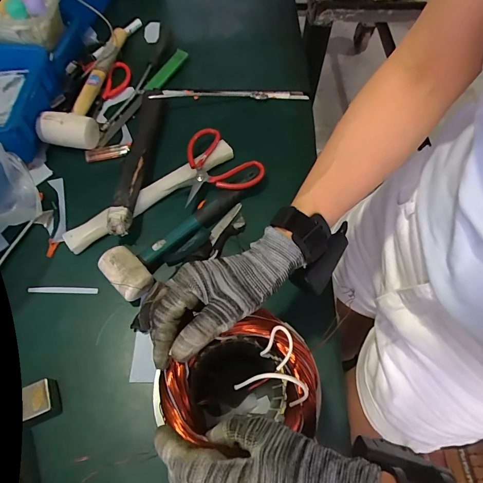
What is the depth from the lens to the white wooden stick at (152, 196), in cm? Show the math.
Opposite edges: (67, 246), (231, 148)
Actual span across the line of sight ≈ 30.9 cm
Apparent span = √((231 - 67)² + (246 - 148)²) = 191 px
Focal length ≈ 340 px
Distance = focal length · actual span / apparent span = 340 · 30.9 / 191 = 55.0 cm
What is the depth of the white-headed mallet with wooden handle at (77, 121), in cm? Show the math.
Opposite edges: (115, 28), (82, 149)
Actual span across the line of sight ≈ 24.1 cm
Apparent span = √((115 - 82)² + (149 - 28)²) = 125 px
Distance = focal length · actual span / apparent span = 340 · 24.1 / 125 = 65.6 cm
